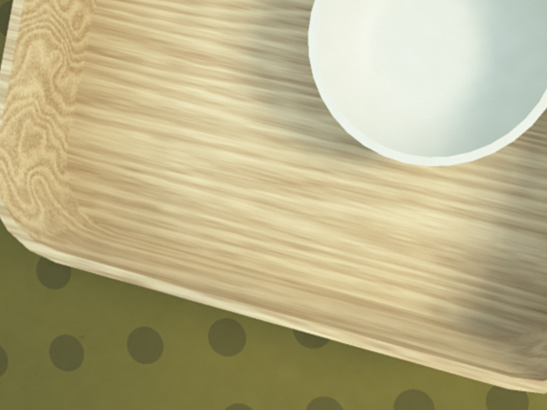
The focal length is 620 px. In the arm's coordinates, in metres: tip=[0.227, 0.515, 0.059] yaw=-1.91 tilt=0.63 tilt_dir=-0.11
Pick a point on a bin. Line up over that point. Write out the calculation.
Bin: at (318, 230)
Spot straight below the gripper: (356, 228)
Error right in the picture ≈ -0.015 m
Error up in the picture ≈ -0.001 m
Picture right, in the arm's axes = (cos(yaw), sin(yaw)) = (cos(-1.91), sin(-1.91)) = (-0.333, -0.943)
Picture up, in the arm's axes = (-sin(yaw), cos(yaw)) = (0.943, -0.333)
Move = error right × picture right + error up × picture up = -0.015 × (-0.333, -0.943) + (-0.001) × (0.943, -0.333) = (0.004, 0.014) m
Target = tip + move = (0.227, 0.515) + (0.004, 0.014) = (0.231, 0.529) m
Length of the move = √(0.004² + 0.014²) = 0.015 m
Lined up before the move (within 0.02 m)? 0.015 < 0.02, so yes
